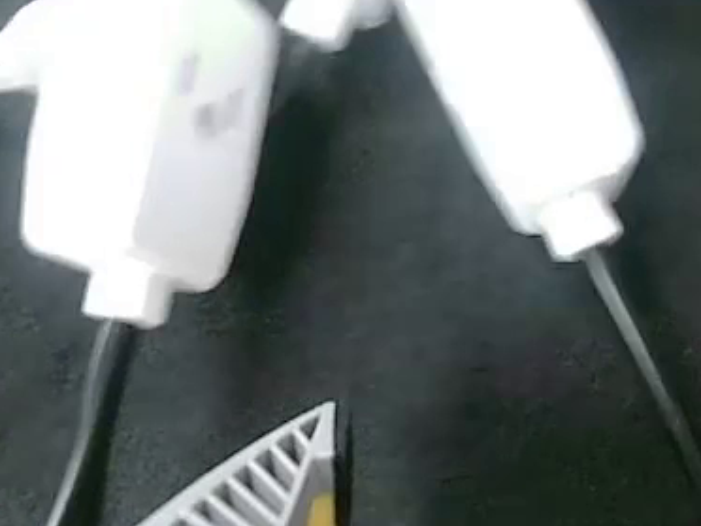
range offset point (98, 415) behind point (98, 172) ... 3.3 cm
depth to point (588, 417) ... 13.8 cm
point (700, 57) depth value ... 14.3 cm
